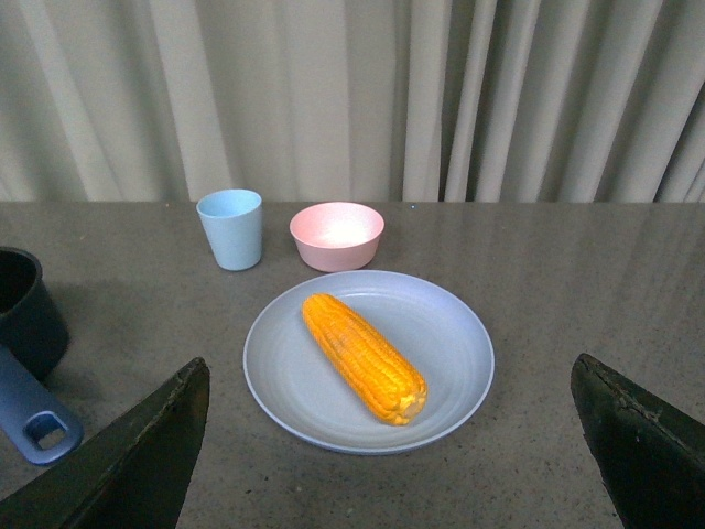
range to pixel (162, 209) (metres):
0.711
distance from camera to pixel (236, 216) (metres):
0.513
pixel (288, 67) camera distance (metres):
0.623
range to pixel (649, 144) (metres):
0.659
